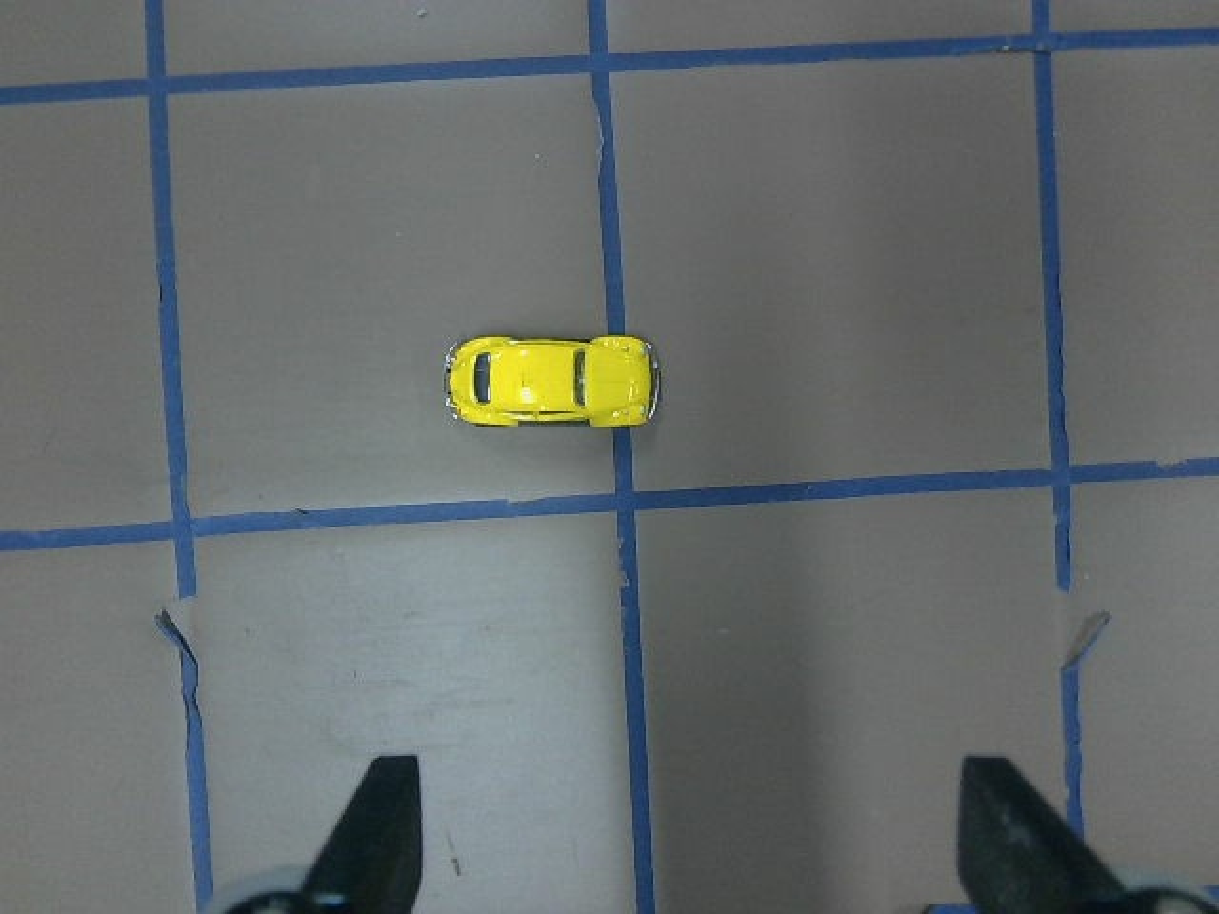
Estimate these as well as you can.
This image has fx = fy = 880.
Tell me how wide the yellow beetle car is. Answer: 4.2 cm
If I'm looking through this camera, how far away is the blue tape? Answer: 47.9 cm
What is the true length of the yellow beetle car, not its size in pixels? Answer: 11.1 cm
Tell me the distance from the camera to the yellow beetle car. Answer: 44.8 cm
